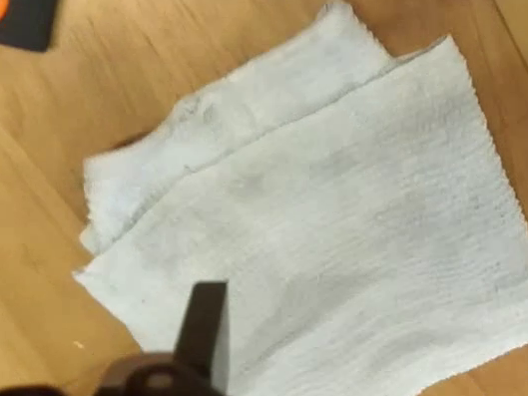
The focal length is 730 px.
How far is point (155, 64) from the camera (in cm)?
34.6
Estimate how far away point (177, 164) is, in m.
0.36
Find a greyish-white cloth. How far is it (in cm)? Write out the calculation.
Position in the image: (313, 187)
Endpoints: (130, 330), (491, 142)
Size in pixels = √((491 - 130)² + (330 - 142)²) = 407 px
Real size ≈ 20.9 cm
Depth = focal length · real size / size in pixels = 730 · 20.9 / 407 = 37.5 cm
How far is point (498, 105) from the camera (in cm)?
35.8
